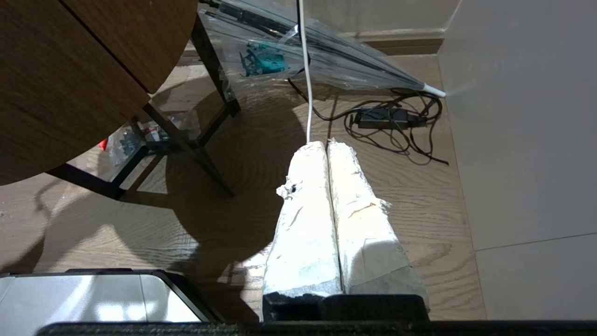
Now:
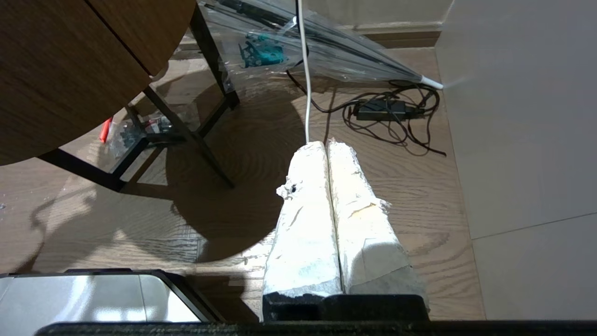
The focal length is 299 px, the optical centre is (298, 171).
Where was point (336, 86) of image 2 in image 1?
[338, 94]
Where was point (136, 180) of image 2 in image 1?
[136, 188]
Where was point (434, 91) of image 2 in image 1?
[436, 99]
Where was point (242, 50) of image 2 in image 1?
[243, 58]
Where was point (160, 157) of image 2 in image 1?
[160, 164]
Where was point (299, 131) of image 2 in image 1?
[300, 139]
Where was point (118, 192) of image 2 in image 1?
[117, 201]
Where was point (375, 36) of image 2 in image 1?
[376, 43]
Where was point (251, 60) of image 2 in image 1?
[252, 69]
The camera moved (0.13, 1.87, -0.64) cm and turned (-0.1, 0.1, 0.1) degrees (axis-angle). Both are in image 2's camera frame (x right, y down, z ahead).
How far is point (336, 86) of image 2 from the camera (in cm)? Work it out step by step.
In image 1: (338, 94)
Lens distortion: small
Corrected for the turn = (338, 94) rotated by (0.1, -0.1, -0.1) degrees = (337, 93)
Disparity in y = 93 - 86 = 7 px, too small to triangulate
Depth ~ 75.3 cm
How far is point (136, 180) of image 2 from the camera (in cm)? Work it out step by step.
In image 1: (136, 188)
Lens distortion: small
Corrected for the turn = (136, 188) rotated by (0.1, -0.1, -0.1) degrees = (135, 188)
Disparity in y = 188 - 180 = 8 px, too small to triangulate
Depth ~ 71.7 cm
